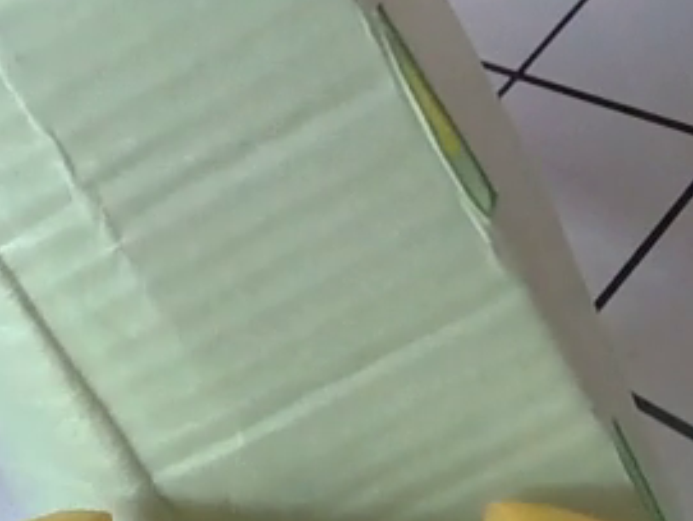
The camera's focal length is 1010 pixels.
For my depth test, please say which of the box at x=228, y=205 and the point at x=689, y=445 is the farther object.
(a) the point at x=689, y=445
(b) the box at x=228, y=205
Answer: a
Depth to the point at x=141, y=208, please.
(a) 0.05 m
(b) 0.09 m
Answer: b
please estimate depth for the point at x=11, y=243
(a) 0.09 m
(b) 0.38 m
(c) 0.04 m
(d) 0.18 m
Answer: a
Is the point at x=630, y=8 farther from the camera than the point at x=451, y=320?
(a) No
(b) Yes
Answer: b
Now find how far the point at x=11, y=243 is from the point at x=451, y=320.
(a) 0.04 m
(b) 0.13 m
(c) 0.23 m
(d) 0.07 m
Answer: a
